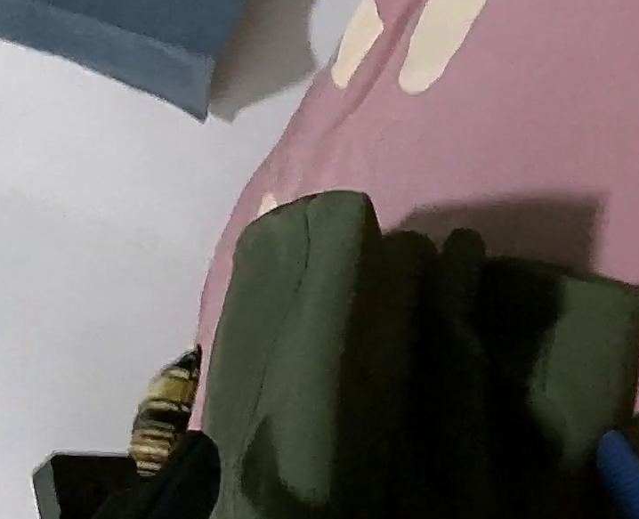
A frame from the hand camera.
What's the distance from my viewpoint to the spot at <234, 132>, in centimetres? 105.0 centimetres.
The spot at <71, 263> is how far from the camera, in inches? 54.1 inches.
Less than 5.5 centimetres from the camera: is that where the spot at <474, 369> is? No.
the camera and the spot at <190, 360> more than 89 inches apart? No.
